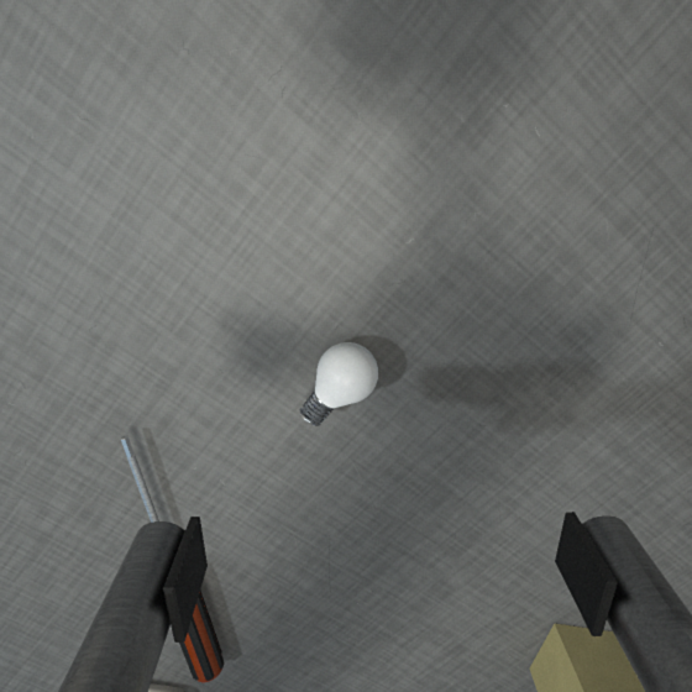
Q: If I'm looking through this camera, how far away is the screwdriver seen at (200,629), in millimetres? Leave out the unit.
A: 272
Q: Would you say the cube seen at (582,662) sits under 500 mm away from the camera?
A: yes
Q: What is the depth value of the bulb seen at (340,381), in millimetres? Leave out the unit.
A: 201
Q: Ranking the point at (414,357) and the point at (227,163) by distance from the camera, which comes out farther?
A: point at (414,357)
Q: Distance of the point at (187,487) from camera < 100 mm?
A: no
